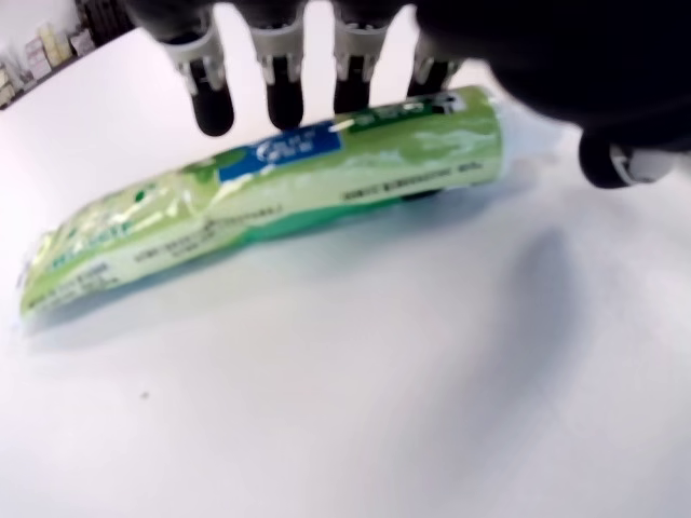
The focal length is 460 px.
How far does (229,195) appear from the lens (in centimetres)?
13.7

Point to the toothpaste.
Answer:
(270, 201)
